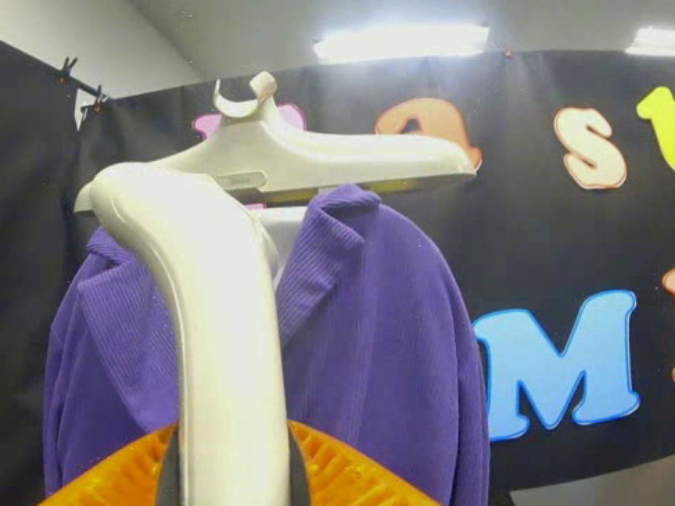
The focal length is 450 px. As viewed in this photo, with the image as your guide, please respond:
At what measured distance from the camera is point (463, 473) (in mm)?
293

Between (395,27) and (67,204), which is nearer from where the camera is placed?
(67,204)

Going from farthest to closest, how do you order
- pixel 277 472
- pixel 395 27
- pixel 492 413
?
1. pixel 395 27
2. pixel 492 413
3. pixel 277 472

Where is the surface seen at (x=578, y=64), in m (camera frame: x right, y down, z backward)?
(0.675, -0.537, -0.983)

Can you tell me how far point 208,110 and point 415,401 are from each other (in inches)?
37.96

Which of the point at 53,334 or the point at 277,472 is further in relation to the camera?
the point at 53,334

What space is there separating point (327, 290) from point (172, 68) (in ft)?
10.924

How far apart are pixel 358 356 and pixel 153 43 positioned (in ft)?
10.647

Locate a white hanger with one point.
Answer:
(301, 154)

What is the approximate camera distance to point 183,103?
3.424 feet

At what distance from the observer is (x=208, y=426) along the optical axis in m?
0.104

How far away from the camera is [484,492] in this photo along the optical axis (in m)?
0.307

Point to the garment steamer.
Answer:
[218,363]

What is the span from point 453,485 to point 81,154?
118.9 cm

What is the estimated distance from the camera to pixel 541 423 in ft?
2.563

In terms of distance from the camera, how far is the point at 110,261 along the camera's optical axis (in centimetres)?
32.3

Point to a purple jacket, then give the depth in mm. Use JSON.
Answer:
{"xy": [384, 348], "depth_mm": 310}

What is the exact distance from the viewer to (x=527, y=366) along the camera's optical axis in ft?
2.697

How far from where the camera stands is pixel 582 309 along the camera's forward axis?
0.831 metres

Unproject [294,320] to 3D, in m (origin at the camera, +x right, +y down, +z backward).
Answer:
(-0.027, 0.052, -0.300)
